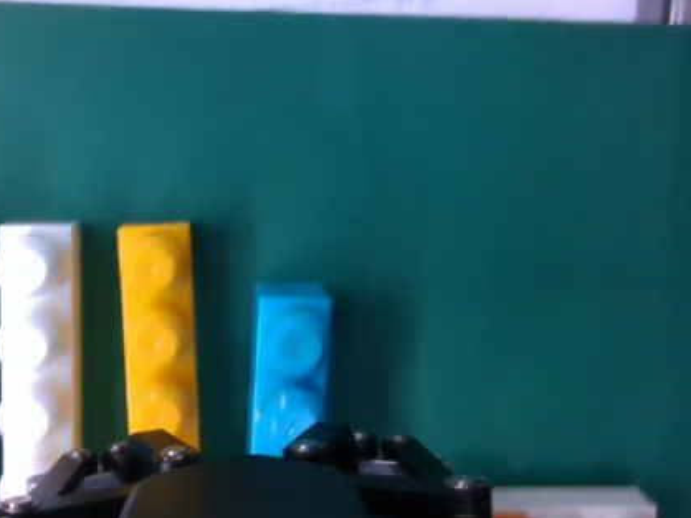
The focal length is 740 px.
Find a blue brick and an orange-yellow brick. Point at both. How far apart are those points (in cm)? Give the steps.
Blue brick: pixel (293, 306), depth: about 31.7 cm
Orange-yellow brick: pixel (152, 244), depth: about 31.7 cm
Gap in the image plane: about 6.6 cm
Depth gap = 31.7 - 31.7 = 0.0 cm
Total distance = sqrt(gap in the image plane^2 + depth gap^2) = sqrt(6.6^2 + 0.0^2) = 6.6 cm
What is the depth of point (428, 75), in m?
0.35
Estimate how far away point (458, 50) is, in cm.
34.7
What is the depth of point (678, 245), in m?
0.37
